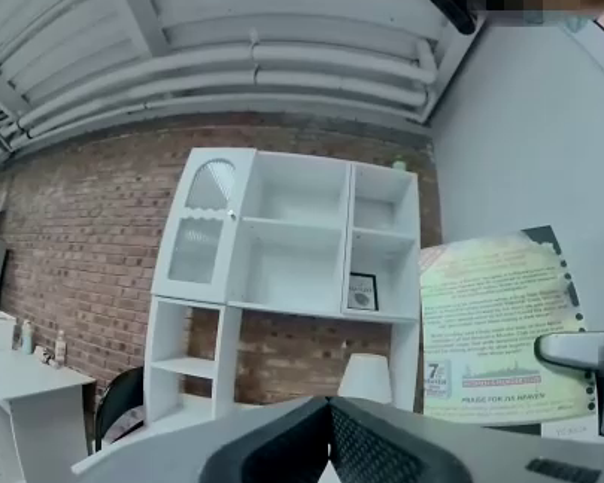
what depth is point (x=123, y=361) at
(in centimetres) 90.4 centimetres.
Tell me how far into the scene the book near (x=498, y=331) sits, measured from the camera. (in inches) 6.2 inches.
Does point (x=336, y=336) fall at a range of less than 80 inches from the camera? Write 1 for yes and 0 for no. 1
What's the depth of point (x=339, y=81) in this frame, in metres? 1.157 metres.
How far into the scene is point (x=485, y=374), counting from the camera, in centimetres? 14.5 centimetres.
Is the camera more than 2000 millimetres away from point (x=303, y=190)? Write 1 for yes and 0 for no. 0
